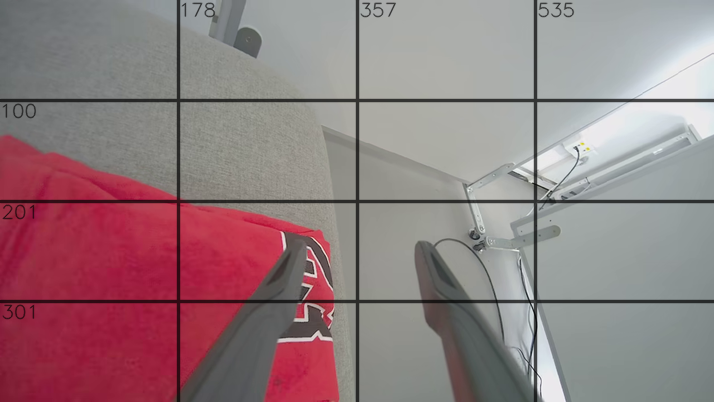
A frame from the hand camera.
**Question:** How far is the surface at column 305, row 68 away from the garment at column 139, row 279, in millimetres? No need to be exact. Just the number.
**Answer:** 564

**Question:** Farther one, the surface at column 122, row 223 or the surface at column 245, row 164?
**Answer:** surface at column 245, row 164

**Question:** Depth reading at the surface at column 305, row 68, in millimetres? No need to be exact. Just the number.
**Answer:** 603

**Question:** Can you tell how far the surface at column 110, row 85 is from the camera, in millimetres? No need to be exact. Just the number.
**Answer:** 221

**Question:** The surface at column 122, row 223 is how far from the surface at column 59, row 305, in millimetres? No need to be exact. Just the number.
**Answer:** 48

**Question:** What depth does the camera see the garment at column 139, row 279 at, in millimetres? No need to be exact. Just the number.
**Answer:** 147

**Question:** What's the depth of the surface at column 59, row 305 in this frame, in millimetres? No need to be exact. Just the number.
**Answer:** 122

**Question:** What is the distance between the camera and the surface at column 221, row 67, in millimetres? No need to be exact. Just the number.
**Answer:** 313

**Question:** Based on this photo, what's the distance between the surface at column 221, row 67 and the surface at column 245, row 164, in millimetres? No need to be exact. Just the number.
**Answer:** 134

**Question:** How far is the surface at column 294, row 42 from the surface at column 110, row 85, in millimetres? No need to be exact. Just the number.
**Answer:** 401

